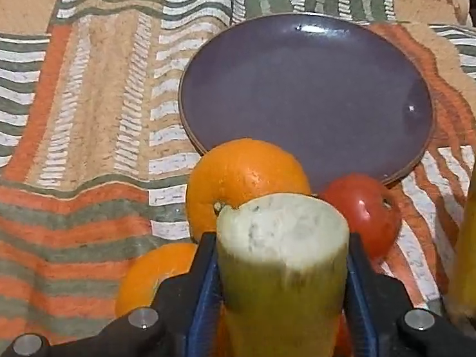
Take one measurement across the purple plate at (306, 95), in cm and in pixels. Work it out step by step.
Actual size ≈ 19.7 cm
Opposite edges: (190, 59), (429, 139)
Apparent size = sqrt((429 - 190)^2 + (139 - 59)^2) = 252 px
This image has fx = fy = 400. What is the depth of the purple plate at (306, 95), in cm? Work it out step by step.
Depth = focal length * actual size / apparent size = 400 * 19.7 / 252 = 31.3 cm
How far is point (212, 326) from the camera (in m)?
0.090
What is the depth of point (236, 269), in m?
0.093
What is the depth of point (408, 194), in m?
0.253
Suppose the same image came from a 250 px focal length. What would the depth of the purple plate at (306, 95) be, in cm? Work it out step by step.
Depth = focal length * actual size / apparent size = 250 * 19.7 / 252 = 19.5 cm
